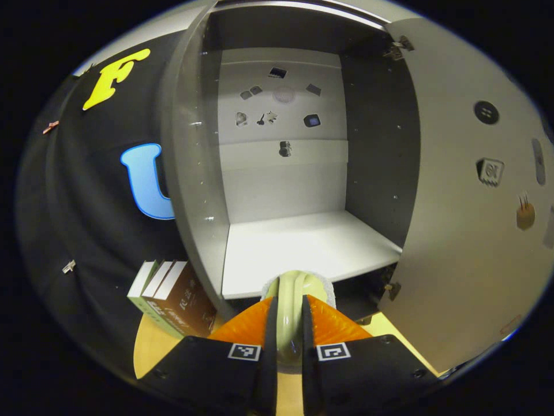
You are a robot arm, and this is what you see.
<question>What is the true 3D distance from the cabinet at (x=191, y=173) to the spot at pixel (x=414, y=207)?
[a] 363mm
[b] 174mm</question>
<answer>a</answer>
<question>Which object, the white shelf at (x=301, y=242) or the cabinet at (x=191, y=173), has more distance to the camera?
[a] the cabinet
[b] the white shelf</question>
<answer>b</answer>
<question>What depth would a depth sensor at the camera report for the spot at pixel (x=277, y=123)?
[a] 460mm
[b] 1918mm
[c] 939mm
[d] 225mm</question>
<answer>a</answer>
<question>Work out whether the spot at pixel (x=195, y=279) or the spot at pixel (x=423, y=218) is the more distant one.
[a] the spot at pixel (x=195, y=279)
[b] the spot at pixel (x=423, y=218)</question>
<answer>a</answer>
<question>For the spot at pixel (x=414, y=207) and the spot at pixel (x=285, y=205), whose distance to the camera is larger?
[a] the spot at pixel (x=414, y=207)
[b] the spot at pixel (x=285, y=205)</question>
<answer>b</answer>
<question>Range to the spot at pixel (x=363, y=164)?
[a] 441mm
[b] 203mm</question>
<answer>a</answer>
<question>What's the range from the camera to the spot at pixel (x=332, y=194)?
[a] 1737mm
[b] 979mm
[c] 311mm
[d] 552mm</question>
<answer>d</answer>
